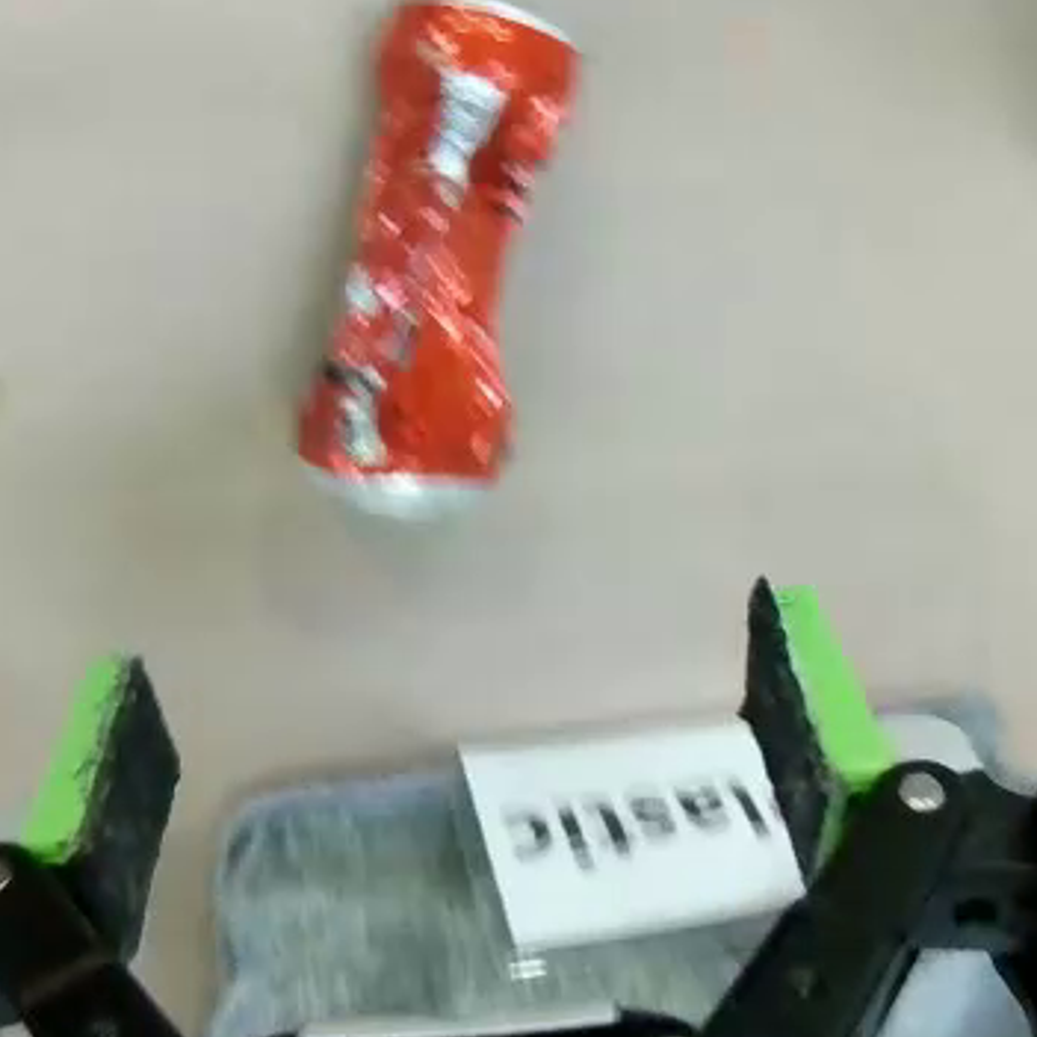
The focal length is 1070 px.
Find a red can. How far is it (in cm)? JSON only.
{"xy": [409, 406], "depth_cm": 25.7}
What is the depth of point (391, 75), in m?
0.262
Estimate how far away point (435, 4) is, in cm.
25.3
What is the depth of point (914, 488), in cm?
33.2
